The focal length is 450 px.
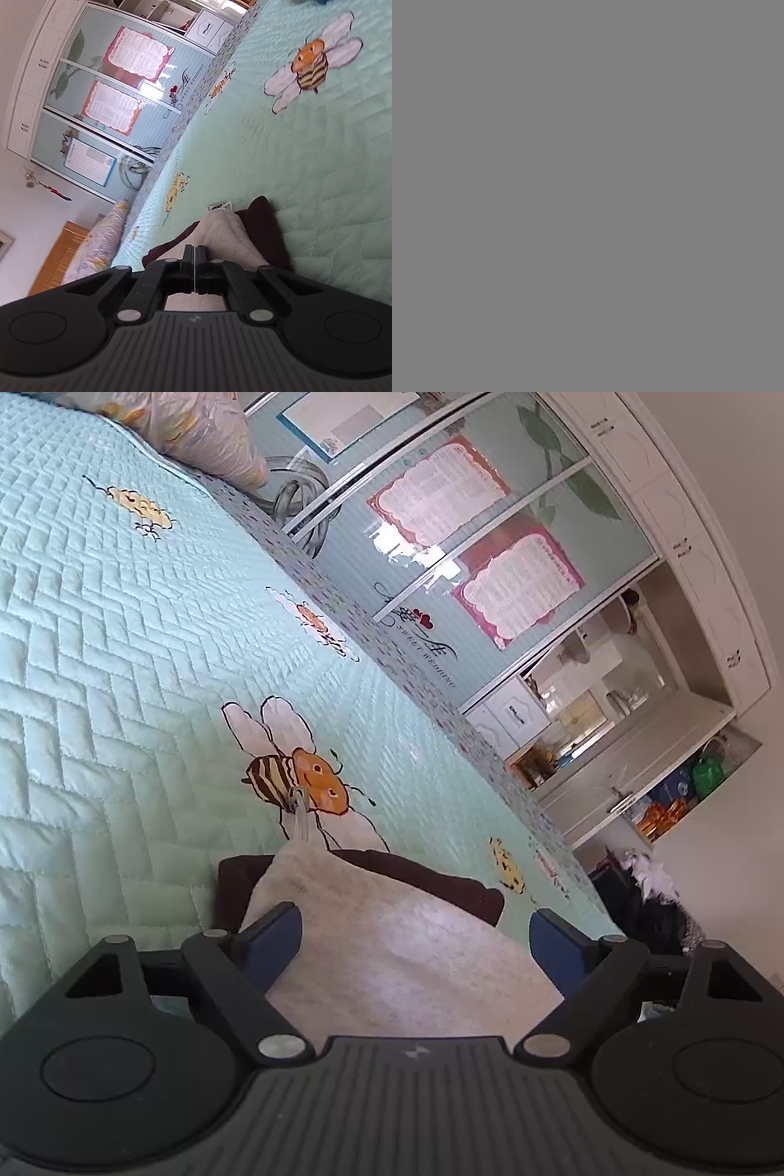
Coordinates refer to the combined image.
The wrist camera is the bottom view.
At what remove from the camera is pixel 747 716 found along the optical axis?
98.74 inches

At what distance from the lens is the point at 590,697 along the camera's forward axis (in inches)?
126.79

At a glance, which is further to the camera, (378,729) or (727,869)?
(727,869)

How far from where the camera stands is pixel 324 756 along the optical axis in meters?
0.30

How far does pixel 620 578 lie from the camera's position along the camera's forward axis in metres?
2.15

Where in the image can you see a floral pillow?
(199,435)

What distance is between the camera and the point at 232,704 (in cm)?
25.0

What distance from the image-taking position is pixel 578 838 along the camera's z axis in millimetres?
2750

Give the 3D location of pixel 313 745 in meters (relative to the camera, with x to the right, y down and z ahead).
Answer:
(-0.053, -0.026, 0.304)

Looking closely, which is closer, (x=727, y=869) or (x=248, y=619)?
(x=248, y=619)

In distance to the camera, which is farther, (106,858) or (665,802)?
(665,802)

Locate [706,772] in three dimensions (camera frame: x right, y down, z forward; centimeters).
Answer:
(206.8, -10.2, 246.6)

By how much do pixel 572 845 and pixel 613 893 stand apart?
2.989ft

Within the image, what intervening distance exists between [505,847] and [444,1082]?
553 millimetres

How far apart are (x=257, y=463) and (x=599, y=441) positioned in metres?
1.93

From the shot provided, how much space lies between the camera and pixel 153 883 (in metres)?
0.12

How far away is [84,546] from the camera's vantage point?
0.689ft

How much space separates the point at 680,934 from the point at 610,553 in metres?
2.03

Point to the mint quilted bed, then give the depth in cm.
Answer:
(78,663), 15.4 cm
